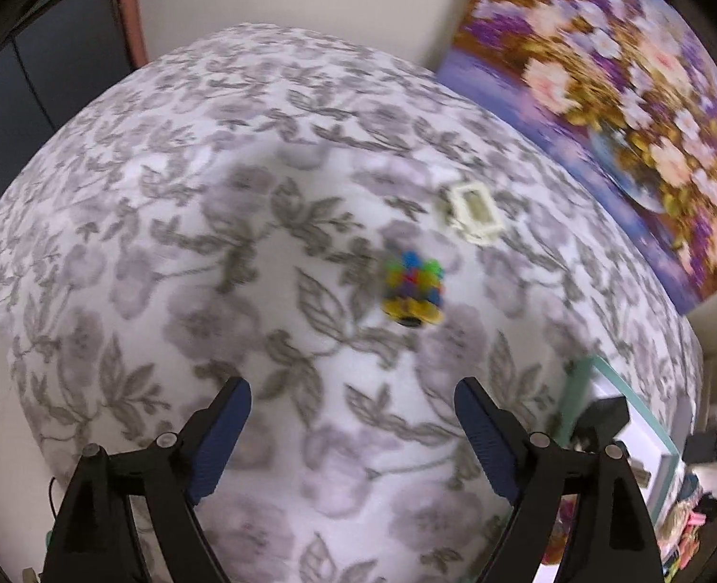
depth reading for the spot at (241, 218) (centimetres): 21.6
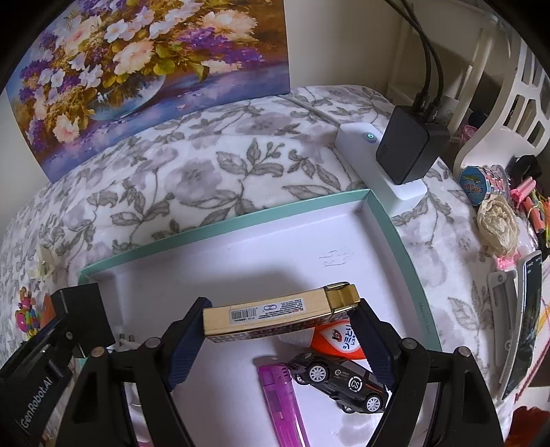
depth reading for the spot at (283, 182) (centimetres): 20.8
